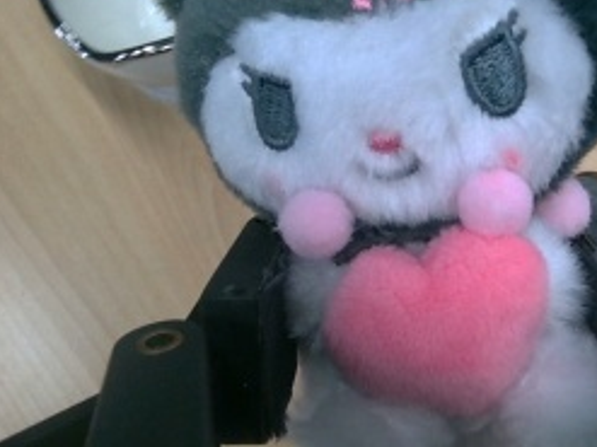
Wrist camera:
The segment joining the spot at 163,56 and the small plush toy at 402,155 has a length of 9 inches.
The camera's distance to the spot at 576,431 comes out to 3 inches.
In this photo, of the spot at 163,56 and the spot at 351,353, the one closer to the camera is the spot at 351,353.
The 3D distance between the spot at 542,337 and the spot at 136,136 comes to 12 inches.
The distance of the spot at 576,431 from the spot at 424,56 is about 2 inches.
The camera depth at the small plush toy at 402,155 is 3 inches.
